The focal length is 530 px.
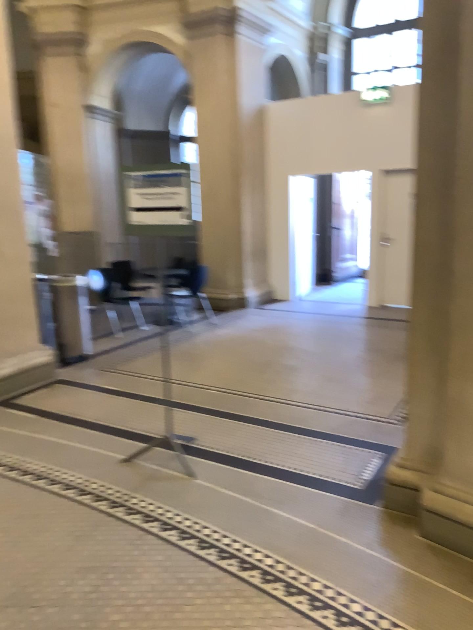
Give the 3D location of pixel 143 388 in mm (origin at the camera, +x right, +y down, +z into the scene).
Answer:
(-810, 708, 4617)

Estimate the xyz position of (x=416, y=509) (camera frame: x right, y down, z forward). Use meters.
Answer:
(0.87, 0.97, 2.54)

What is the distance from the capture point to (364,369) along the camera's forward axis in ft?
15.9

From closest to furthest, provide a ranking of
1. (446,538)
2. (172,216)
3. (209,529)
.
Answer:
(446,538), (209,529), (172,216)

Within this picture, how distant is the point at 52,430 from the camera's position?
12.5 ft

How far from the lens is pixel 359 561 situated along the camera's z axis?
2314mm

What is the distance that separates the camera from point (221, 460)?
3.29 meters

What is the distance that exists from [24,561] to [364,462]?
192 cm

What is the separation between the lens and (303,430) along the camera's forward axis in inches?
145

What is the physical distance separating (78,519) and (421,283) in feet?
6.84

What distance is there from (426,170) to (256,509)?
1875 mm

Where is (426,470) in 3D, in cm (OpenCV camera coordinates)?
(96, 82, 266)

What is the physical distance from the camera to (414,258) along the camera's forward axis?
2500mm

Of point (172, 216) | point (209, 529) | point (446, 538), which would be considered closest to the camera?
point (446, 538)

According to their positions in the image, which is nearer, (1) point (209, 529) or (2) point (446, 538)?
(2) point (446, 538)

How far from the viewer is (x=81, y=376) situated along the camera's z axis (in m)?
4.95

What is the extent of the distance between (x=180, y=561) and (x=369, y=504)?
1.04 m

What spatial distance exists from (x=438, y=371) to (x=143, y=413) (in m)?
2.34

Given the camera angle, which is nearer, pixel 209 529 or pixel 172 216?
pixel 209 529

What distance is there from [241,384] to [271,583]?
2524mm

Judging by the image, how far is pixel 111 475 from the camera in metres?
3.14

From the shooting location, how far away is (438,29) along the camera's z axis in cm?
223
